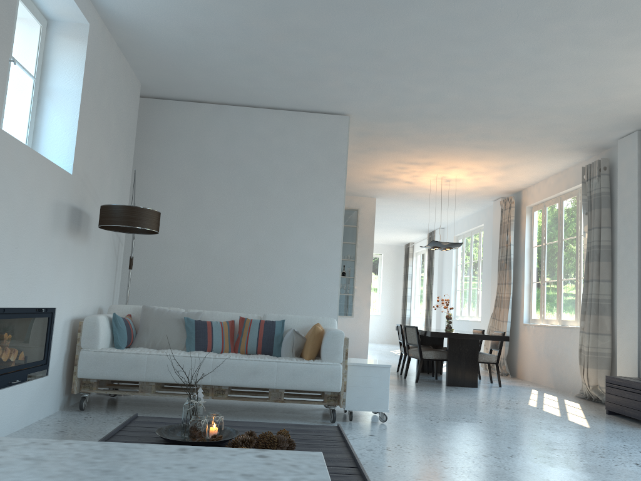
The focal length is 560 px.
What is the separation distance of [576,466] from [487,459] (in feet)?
1.92

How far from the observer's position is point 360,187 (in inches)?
406

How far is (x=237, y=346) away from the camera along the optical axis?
498 centimetres

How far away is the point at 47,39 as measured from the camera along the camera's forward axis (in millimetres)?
4379

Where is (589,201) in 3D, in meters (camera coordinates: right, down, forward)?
(3.50, -0.60, 7.24)

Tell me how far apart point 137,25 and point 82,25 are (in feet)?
1.59

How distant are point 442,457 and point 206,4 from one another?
3759 mm

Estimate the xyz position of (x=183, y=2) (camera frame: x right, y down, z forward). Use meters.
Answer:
(-1.07, -1.91, 4.33)

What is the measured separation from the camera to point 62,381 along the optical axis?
440 centimetres

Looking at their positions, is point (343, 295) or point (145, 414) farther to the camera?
point (343, 295)

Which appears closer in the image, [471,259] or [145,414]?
[145,414]

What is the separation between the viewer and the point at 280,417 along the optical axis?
467 centimetres

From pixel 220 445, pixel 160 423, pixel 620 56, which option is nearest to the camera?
pixel 220 445

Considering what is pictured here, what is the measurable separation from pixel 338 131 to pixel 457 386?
381cm

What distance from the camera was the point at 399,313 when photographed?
715 inches

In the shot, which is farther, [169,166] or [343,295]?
[343,295]

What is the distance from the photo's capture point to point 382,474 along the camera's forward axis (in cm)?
320

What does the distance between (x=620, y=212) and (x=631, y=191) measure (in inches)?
11.9

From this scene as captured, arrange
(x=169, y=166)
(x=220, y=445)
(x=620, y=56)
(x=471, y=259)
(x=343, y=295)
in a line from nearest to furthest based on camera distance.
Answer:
(x=220, y=445)
(x=620, y=56)
(x=169, y=166)
(x=343, y=295)
(x=471, y=259)

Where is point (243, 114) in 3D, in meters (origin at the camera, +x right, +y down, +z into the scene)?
(-0.90, -1.54, 6.44)

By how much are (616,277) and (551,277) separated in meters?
1.84

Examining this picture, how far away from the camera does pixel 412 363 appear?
1094 centimetres

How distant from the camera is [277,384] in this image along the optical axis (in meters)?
4.48
